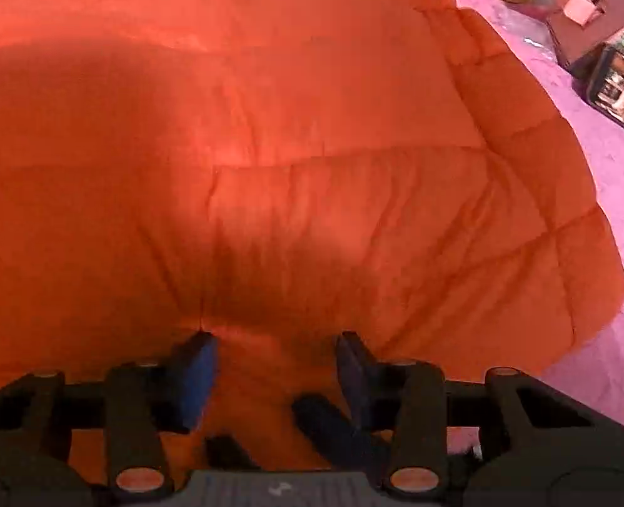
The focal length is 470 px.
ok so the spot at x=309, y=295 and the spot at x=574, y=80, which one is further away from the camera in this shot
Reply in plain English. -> The spot at x=574, y=80 is farther.
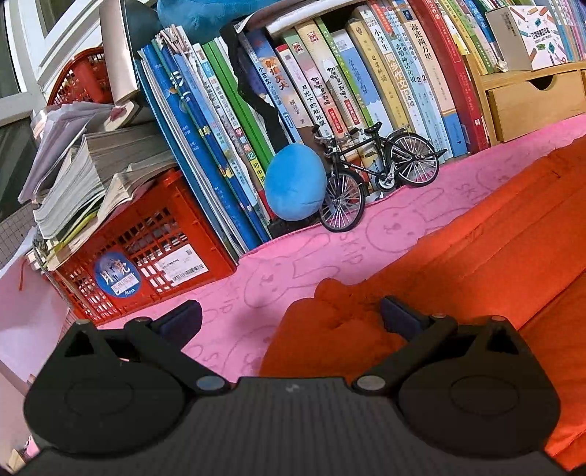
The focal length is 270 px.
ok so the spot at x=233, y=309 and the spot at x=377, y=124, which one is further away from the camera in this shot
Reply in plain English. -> The spot at x=377, y=124 is farther.
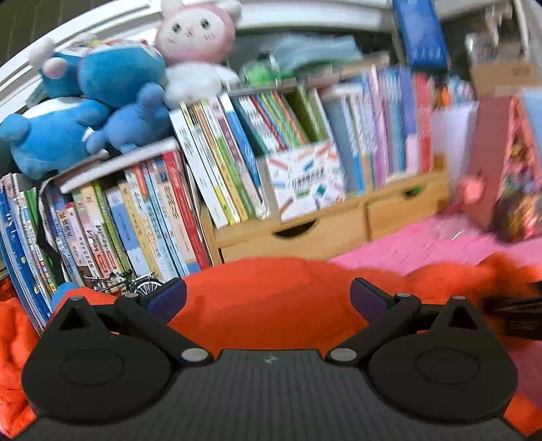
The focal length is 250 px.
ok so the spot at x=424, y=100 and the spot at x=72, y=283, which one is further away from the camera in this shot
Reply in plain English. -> The spot at x=424, y=100 is farther.
